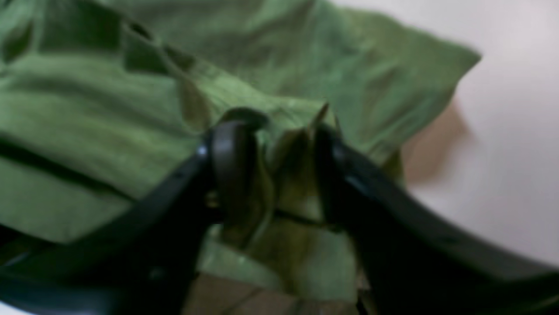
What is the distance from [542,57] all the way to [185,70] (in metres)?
0.226

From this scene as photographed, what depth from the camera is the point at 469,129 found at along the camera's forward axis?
0.519 feet

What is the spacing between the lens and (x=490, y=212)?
0.165 metres

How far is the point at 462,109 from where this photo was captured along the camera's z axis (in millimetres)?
157

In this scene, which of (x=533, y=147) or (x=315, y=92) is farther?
(x=533, y=147)

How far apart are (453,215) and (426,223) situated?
137 millimetres

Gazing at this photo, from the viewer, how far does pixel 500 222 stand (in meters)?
0.166

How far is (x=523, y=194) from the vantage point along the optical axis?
0.540 ft

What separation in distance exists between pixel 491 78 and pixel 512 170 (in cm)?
6.4

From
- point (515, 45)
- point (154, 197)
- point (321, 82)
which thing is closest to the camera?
point (154, 197)

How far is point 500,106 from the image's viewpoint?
0.158 m

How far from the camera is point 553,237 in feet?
0.555

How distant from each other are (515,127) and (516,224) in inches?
2.67

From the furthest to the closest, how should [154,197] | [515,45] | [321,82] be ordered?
[515,45]
[321,82]
[154,197]

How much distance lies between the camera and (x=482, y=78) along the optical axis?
0.155 meters

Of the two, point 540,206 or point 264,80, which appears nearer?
point 264,80

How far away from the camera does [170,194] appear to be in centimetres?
7.1

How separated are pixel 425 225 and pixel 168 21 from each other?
0.439 feet

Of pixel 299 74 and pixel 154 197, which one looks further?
pixel 299 74

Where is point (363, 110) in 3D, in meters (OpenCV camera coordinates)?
(0.036, -0.020, 0.105)

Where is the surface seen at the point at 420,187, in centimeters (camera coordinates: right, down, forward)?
(9.5, 2.0, 16.1)

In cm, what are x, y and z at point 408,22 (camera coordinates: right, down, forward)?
(8.1, -8.6, 15.0)

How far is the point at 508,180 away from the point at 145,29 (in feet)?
0.787
